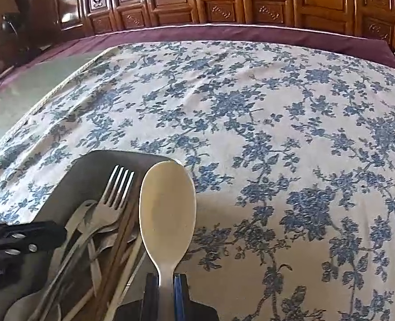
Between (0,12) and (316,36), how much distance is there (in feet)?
6.204

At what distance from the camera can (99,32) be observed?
1453 mm

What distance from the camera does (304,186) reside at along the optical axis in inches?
10.68

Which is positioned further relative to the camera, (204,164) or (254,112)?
(254,112)

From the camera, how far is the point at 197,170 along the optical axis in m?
0.305

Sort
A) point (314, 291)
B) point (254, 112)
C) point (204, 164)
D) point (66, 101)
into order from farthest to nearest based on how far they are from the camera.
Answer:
point (66, 101), point (254, 112), point (204, 164), point (314, 291)

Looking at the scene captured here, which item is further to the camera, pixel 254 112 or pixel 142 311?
pixel 254 112

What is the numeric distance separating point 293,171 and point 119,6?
1.450 m

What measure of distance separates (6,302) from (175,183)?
188mm

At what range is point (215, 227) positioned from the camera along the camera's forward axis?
9.75 inches

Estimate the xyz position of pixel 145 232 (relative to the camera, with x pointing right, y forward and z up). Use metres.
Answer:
(-0.027, 0.137, -0.037)

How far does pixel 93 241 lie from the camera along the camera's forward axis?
23.0 cm

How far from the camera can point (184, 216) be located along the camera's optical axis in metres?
0.146

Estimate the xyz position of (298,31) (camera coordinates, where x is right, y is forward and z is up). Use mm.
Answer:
(412, 981, 536)

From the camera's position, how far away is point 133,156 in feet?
0.860

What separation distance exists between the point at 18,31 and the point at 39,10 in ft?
0.817

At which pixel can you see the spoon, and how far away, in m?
[168,209], 0.146 m

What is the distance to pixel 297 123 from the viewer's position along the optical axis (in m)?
0.350
